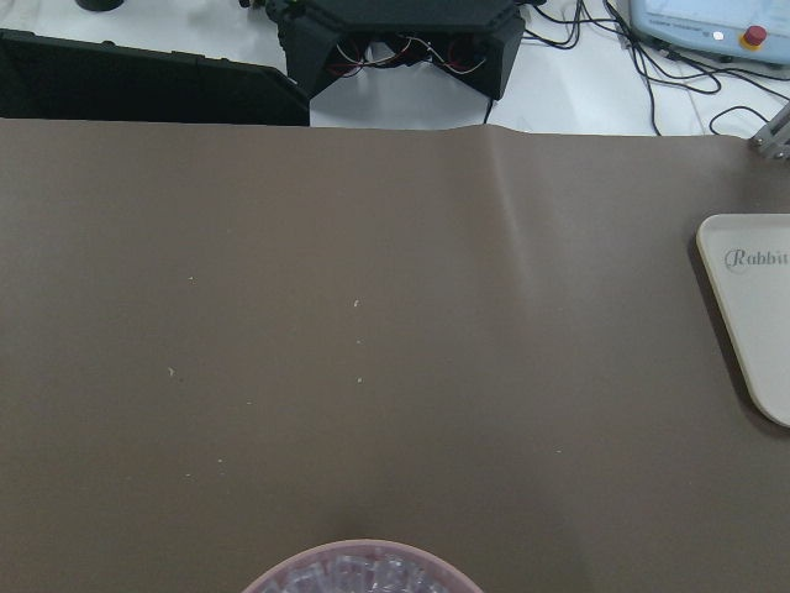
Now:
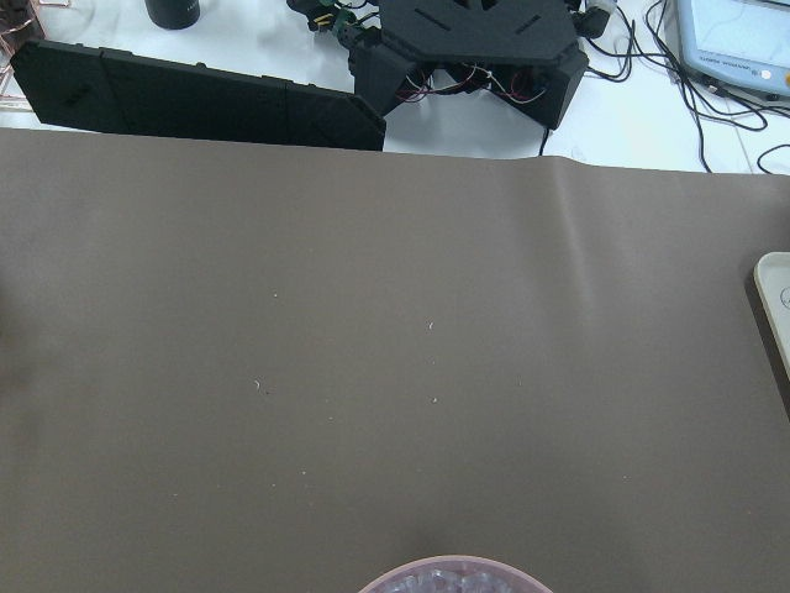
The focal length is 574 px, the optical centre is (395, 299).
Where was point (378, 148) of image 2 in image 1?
[305, 124]
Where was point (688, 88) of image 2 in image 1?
[638, 52]
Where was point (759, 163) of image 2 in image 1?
[711, 126]
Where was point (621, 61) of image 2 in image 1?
[569, 27]
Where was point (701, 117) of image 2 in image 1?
[652, 82]
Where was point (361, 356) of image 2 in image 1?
[281, 339]
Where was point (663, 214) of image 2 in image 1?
[602, 180]
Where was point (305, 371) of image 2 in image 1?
[221, 357]
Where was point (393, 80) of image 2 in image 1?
[318, 53]
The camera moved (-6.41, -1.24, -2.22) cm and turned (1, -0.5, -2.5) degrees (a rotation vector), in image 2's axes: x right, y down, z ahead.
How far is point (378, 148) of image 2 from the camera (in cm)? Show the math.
Match in image 1: (305, 124)
Lens distortion: small
With the camera's turn undone = (305, 124) rotated by (-1, 0.5, 2.5) degrees = (318, 131)
Disparity in x = 318 - 378 = -60 px
Pixels from centre = 318 - 395 = -77 px
Depth = (focal length * move right - pixels from centre * move ahead) / disparity = (574 * (-6.41) - (-77) * (-2.22)) / (-60) = (-3679.34 - 170.94) / (-60) = -3850.28 / (-60) = 64.2 cm
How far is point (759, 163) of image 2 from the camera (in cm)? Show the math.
Match in image 1: (711, 126)
Lens distortion: small
With the camera's turn undone = (711, 126) rotated by (-1, 0.5, 2.5) degrees = (723, 150)
Disparity in x = 723 - 759 = -36 px
Pixels from centre = 723 - 395 = 328 px
Depth = (focal length * move right - pixels from centre * move ahead) / disparity = (574 * (-6.41) - 328 * (-2.22)) / (-36) = (-3679.34 - (-728.16)) / (-36) = -2951.18 / (-36) = 82.0 cm
